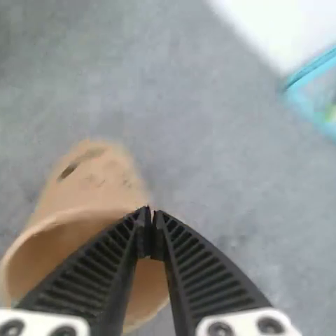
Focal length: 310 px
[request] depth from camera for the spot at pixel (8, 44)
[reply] The depth is 20.9 centimetres.
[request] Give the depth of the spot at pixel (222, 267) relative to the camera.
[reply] Roughly 9.6 centimetres.
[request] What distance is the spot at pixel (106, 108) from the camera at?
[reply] About 24.2 centimetres.
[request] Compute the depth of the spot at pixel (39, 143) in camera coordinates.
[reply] Around 20.7 centimetres.
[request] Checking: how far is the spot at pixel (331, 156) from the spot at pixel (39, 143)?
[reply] The distance is about 39.0 centimetres.
